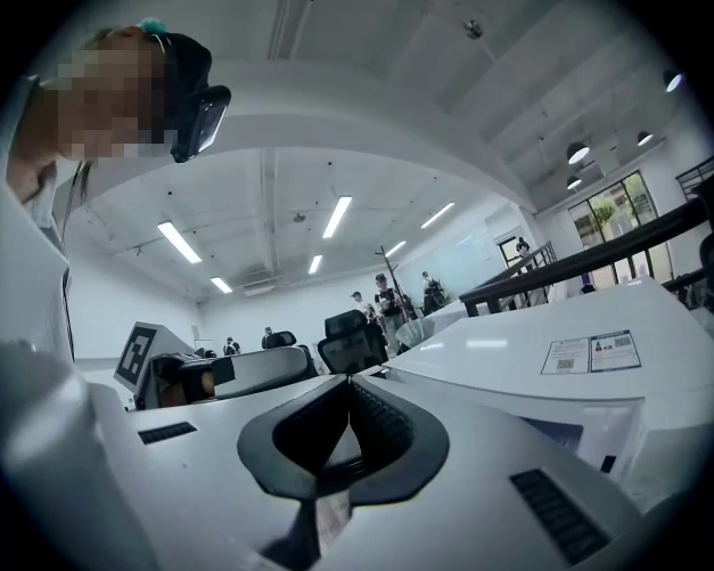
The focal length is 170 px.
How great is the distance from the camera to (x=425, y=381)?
21.2 cm

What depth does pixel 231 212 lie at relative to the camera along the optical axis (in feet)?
7.952

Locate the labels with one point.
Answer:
(613, 351)

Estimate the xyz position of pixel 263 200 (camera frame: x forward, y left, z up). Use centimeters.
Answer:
(250.4, 155.0, 143.4)

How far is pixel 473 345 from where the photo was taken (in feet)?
0.815

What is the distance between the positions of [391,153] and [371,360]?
5.188ft

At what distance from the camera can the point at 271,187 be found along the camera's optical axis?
7.713 ft

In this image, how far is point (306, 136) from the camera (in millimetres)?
806

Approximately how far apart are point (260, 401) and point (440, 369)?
0.234 meters

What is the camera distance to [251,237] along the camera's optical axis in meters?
3.227

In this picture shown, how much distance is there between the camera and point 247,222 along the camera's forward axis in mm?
2821

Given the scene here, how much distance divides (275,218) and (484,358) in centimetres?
362.0

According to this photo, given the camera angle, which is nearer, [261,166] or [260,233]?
[261,166]

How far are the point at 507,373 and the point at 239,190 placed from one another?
3188 millimetres

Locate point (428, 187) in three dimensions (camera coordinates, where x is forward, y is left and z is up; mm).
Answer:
(3693, -1734, 2379)

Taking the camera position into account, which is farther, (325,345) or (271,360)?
(325,345)

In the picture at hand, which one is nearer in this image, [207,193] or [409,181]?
[207,193]

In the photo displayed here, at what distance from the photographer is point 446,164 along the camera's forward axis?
1.382 meters
